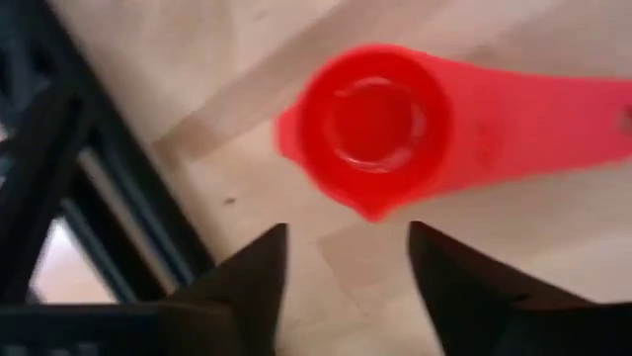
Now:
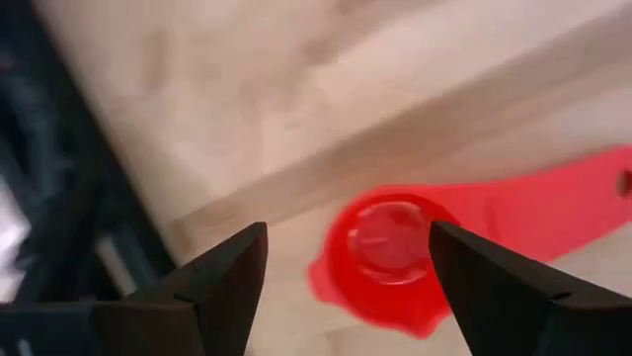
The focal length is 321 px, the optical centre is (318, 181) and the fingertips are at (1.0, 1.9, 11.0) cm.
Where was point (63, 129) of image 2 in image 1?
[34, 44]
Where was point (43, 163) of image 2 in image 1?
[16, 81]
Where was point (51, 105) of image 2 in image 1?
[22, 22]
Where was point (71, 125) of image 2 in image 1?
[39, 38]
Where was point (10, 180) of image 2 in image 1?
out of view
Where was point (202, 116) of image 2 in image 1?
[167, 21]
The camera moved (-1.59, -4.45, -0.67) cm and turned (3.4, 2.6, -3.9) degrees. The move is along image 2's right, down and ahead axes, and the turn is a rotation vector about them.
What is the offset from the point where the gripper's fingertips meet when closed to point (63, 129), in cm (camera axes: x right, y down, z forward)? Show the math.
Same point in image 1: (34, 44)
Lens distortion: small
With the camera's turn undone = (34, 44) rotated by (-3.4, -2.6, 3.9) degrees = (24, 41)
Shift in y = 41 - 129 = -88 px
Pixels from centre = 41 - 181 = -140 px
Depth = (focal length * move down - pixels from centre * move ahead) / shift = (321 * (-4.45) - (-140) * (-0.67)) / (-88) = (-1428.45 - 93.8) / (-88) = -1522.25 / (-88) = 17.3 cm
Right of the camera: about -14.0 cm
Down from the camera: about -2.9 cm
From the fingertips = (right, down, depth) - fingertips = (-14.0, -2.9, 17.3) - (1.0, 1.9, 11.0) = (-15.0, -4.8, 6.3) cm
Is that point where the fingertips would close? no
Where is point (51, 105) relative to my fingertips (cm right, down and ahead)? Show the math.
Same point in image 1: (22, 22)
Lens distortion: small
With the camera's turn undone = (22, 22) rotated by (-3.4, -2.6, 3.9) degrees = (15, 19)
Shift in y = 19 - 105 = -86 px
Pixels from centre = 19 - 181 = -162 px
Depth = (focal length * move down - pixels from centre * move ahead) / shift = (321 * (-4.45) - (-162) * (-0.67)) / (-86) = (-1428.45 - 108.54) / (-86) = -1536.99 / (-86) = 17.9 cm
Right of the camera: about -15.1 cm
Down from the camera: about -4.3 cm
From the fingertips = (right, down, depth) - fingertips = (-15.1, -4.3, 17.9) - (1.0, 1.9, 11.0) = (-16.1, -6.2, 6.9) cm
Is that point where the fingertips would close? no
